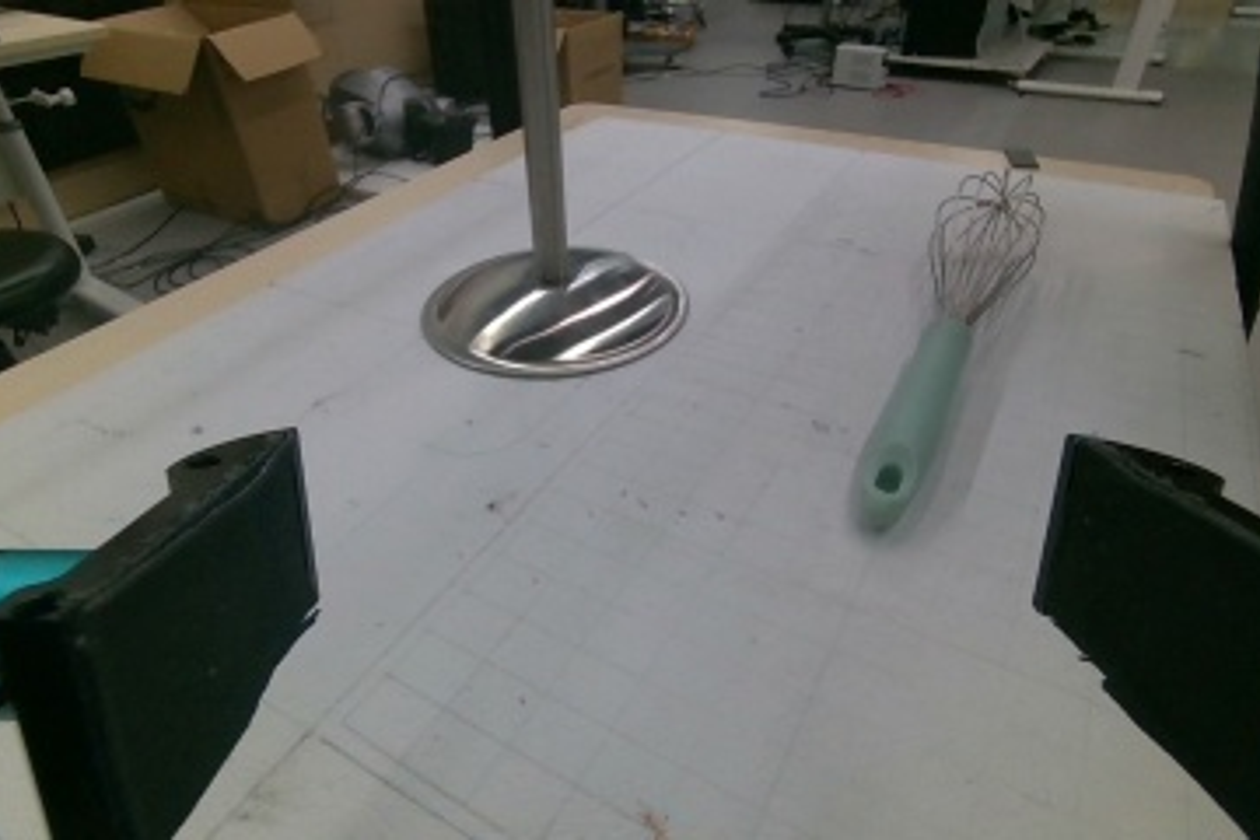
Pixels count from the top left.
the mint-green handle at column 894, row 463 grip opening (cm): 2.2
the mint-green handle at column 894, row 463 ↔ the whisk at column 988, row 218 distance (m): 0.315
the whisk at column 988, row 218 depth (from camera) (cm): 51.3
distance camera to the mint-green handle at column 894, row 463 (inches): 11.2
